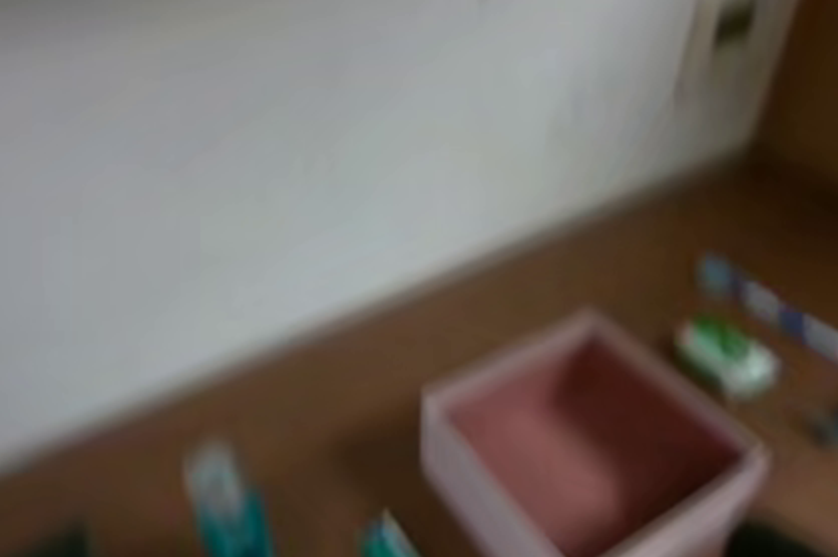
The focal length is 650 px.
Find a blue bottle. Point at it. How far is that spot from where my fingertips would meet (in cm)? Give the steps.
Where the fingertips would meet: at (412, 552), depth: about 9.5 cm
Blue bottle: at (227, 509), depth: about 40.2 cm
Forward = object depth - fingertip depth = 40.2 - 9.5 = 30.7 cm
Right of the fingertips: about -11.8 cm
Down from the fingertips: about 8.2 cm
Distance = sqrt(forward^2 + right^2 + down^2) = sqrt(30.7^2 + (-11.8)^2 + 8.2^2) = 33.9 cm
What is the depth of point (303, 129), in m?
0.59
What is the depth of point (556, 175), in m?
0.82
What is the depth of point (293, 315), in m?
0.71
